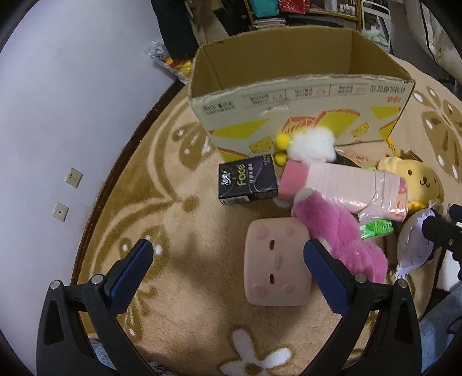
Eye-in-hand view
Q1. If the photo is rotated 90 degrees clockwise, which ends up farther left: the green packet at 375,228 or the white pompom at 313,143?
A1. the green packet

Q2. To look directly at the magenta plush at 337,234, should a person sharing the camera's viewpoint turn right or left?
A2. right

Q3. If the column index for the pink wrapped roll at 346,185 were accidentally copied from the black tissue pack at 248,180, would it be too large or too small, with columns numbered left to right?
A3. too small

